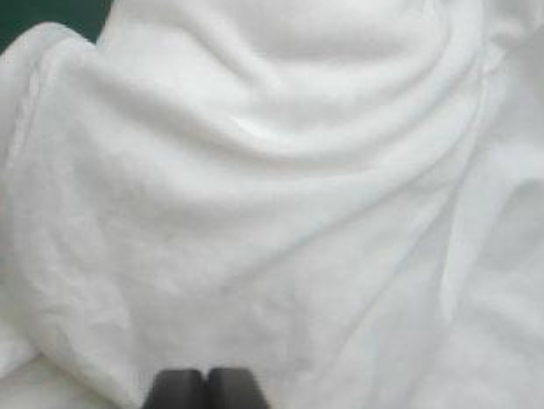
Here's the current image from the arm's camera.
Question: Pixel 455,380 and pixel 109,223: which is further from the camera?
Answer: Pixel 455,380.

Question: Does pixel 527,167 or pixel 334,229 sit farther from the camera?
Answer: Pixel 527,167.

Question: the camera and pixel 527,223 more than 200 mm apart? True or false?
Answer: True.

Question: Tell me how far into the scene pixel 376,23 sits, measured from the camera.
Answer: 210 mm.

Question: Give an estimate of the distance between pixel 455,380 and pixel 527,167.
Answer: 68 mm.

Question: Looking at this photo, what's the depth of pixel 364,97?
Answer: 213 mm.

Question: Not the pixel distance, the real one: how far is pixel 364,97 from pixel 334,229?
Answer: 33 mm.

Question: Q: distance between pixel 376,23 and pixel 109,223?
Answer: 79 mm.

